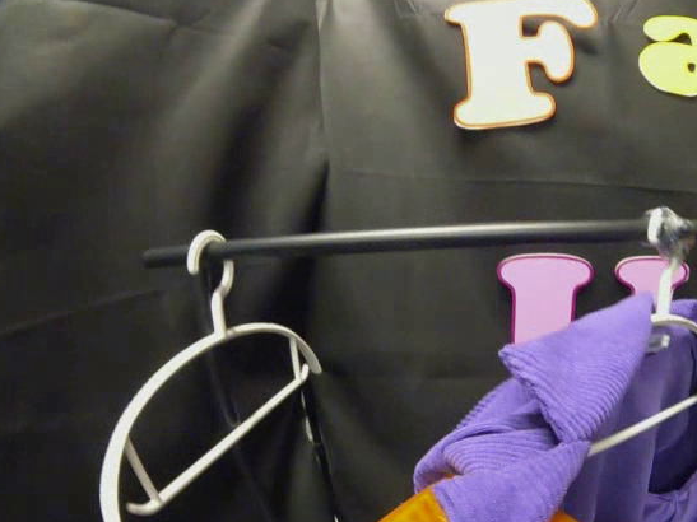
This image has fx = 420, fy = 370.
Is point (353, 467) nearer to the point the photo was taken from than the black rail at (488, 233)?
No

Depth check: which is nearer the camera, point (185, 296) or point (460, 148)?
point (185, 296)

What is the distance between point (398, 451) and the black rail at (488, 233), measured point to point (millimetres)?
537

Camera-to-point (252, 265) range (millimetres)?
588

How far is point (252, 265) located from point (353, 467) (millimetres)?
436

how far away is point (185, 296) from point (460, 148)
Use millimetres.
465

